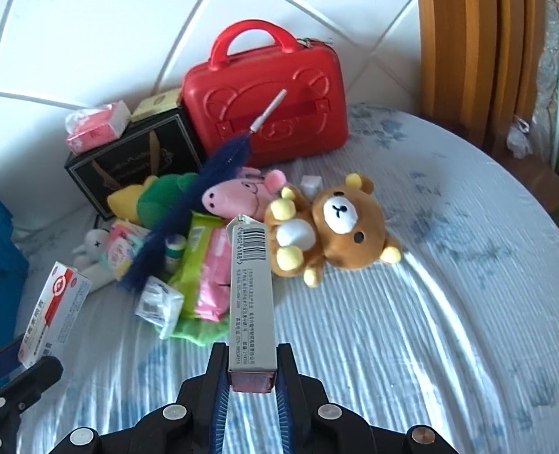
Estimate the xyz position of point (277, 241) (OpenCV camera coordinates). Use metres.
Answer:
(-0.003, 0.019, 0.408)

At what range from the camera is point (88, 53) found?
0.497 m

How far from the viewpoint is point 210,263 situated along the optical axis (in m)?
0.406

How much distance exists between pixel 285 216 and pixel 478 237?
33.0 cm

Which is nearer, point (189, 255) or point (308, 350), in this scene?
point (308, 350)

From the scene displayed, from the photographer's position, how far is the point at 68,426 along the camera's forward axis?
1.055 ft

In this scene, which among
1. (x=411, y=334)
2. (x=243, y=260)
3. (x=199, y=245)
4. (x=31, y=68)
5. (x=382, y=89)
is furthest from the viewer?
(x=382, y=89)

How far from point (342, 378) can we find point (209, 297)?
204mm

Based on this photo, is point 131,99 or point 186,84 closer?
point 186,84

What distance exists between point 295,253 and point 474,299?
10.62 inches

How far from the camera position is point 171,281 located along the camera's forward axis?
0.437m

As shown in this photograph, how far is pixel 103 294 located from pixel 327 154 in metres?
0.528

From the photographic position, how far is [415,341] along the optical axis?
13.65 inches

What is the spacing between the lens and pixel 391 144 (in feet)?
2.084

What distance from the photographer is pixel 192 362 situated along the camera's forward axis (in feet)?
1.248

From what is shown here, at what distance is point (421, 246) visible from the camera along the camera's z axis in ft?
1.459

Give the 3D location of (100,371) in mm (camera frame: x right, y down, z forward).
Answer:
(-284, 223, 386)

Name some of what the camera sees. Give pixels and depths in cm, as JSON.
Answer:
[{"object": "pink pig", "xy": [243, 194], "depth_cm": 42.6}, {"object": "blue brush", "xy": [183, 211], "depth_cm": 46.6}, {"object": "brown teddy bear", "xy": [338, 226], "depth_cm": 38.1}, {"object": "barcode", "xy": [254, 245], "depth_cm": 13.7}]
